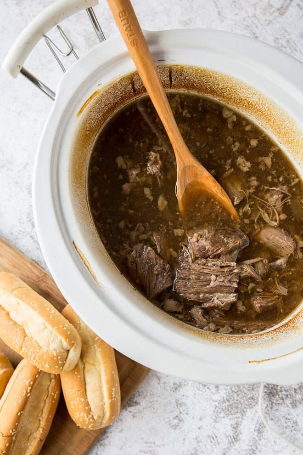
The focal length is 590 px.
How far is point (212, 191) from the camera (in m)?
0.637
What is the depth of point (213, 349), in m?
0.581
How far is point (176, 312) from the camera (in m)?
0.625
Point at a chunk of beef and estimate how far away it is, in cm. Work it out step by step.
Location: (206, 281)
Endpoints: (176, 275), (236, 287)
Apparent size = √((236 - 176)² + (287 - 275)²) = 61 px
Physical size ≈ 6.5 cm
Distance = focal length × physical size / apparent size = 590 × 6.5 / 61 = 62.9 cm
